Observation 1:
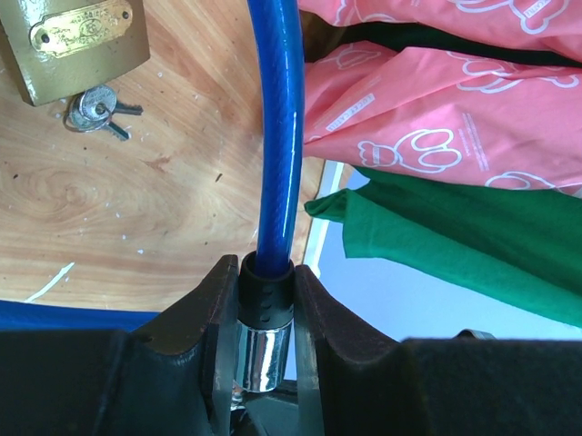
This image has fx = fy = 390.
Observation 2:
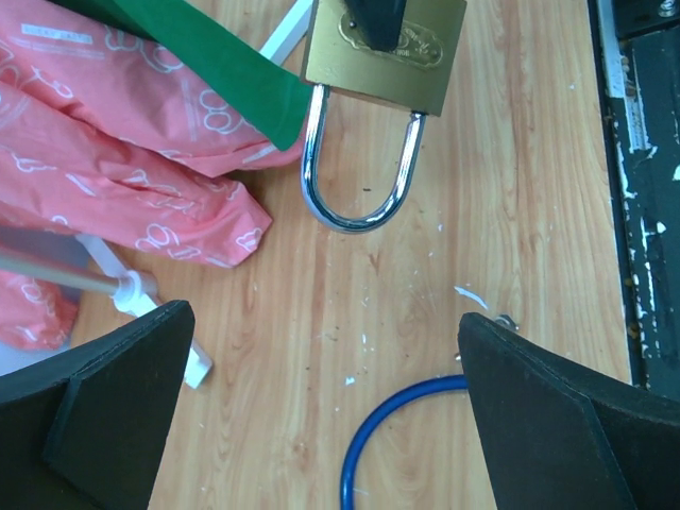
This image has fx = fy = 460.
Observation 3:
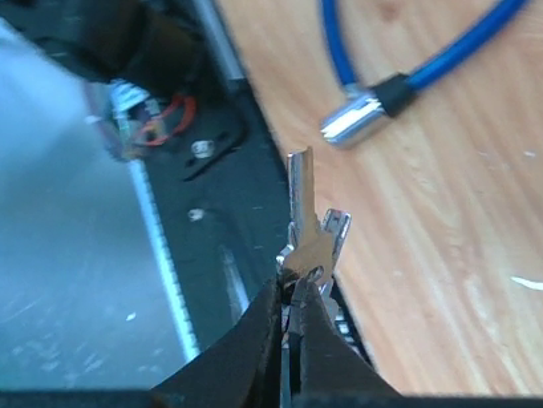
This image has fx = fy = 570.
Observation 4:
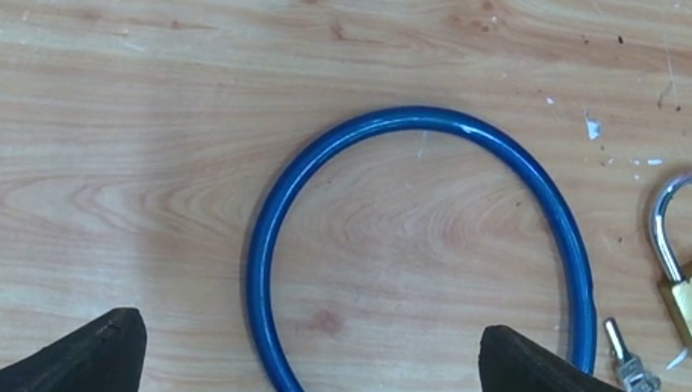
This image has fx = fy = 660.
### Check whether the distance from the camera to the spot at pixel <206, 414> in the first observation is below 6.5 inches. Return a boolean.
True

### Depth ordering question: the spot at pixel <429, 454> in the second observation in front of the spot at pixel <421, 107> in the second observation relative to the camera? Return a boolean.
False

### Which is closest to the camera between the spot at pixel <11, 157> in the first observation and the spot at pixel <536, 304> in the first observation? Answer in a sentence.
Measured from the camera, the closer of the spot at pixel <11, 157> in the first observation and the spot at pixel <536, 304> in the first observation is the spot at pixel <11, 157> in the first observation.

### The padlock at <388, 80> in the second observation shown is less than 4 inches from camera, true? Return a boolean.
False

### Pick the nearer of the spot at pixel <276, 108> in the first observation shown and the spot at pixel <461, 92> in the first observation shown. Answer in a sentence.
Weighing the spot at pixel <276, 108> in the first observation shown against the spot at pixel <461, 92> in the first observation shown for camera distance, the nearer is the spot at pixel <276, 108> in the first observation shown.

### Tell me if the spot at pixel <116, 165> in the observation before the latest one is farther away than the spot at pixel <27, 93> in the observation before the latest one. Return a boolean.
False

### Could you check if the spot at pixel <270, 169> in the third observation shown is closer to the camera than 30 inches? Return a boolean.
True

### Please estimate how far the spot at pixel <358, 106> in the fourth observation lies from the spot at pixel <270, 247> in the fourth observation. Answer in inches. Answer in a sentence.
The direct distance between the spot at pixel <358, 106> in the fourth observation and the spot at pixel <270, 247> in the fourth observation works out to 3.2 inches.

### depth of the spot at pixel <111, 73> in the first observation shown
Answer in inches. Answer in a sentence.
The z-distance from the camera to the spot at pixel <111, 73> in the first observation shown is 7.0 inches.

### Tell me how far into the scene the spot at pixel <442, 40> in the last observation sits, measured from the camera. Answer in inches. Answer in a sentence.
The camera depth at the spot at pixel <442, 40> in the last observation is 13.2 inches.

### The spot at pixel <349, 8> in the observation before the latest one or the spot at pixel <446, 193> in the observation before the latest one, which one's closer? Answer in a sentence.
Weighing the spot at pixel <446, 193> in the observation before the latest one against the spot at pixel <349, 8> in the observation before the latest one for camera distance, the nearer is the spot at pixel <446, 193> in the observation before the latest one.

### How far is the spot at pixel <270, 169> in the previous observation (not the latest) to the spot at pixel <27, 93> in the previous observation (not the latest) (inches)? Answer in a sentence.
The straight-line distance between the spot at pixel <270, 169> in the previous observation (not the latest) and the spot at pixel <27, 93> in the previous observation (not the latest) is 14.0 inches.

